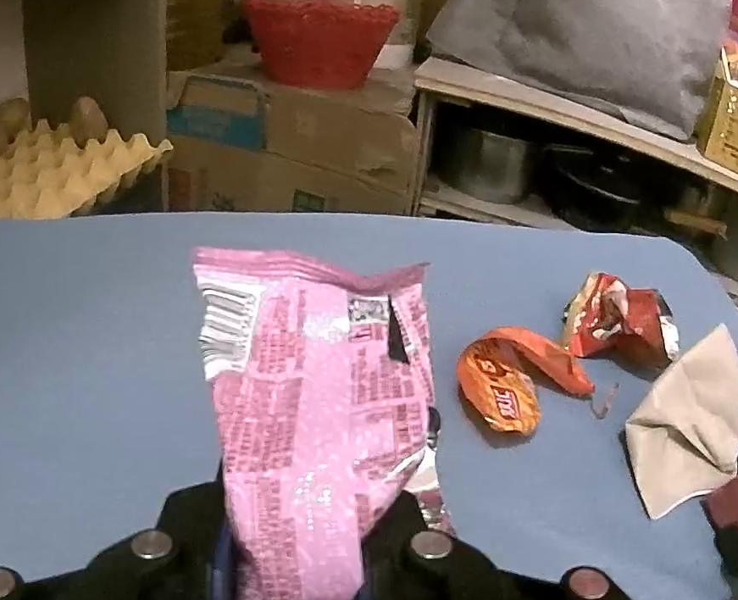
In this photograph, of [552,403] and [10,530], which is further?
[552,403]

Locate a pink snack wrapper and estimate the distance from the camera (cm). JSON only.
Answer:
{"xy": [312, 432], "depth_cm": 8.9}

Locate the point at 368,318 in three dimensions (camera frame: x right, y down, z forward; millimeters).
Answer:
(0, 4, 107)

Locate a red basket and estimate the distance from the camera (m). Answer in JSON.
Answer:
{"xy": [320, 38], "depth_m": 0.637}

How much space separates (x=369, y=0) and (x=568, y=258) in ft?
1.998

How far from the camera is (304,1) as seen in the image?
0.626 meters

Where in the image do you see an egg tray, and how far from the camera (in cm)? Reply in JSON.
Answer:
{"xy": [32, 174], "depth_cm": 53.5}

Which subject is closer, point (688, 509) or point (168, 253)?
point (688, 509)

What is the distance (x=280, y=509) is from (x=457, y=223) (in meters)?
0.382

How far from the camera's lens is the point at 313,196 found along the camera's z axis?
685mm

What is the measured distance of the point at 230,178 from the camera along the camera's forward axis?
0.699 metres

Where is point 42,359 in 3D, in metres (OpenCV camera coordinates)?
(-0.180, 0.033, 0.248)

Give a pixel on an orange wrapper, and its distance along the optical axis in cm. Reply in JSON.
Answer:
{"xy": [507, 386], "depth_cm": 27.3}

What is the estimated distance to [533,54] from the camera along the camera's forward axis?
0.773 m

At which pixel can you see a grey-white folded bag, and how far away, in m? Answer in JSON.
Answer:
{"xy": [693, 424], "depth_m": 0.254}

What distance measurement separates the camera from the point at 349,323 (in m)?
0.105

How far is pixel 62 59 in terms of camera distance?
61.9 cm

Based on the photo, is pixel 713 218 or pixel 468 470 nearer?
pixel 468 470

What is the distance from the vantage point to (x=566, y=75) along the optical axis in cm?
74.7

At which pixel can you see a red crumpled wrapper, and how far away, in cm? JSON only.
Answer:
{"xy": [621, 322], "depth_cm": 29.7}

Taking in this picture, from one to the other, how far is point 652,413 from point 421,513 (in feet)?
0.755

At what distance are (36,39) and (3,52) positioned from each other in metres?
0.057

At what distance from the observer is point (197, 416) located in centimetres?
24.0
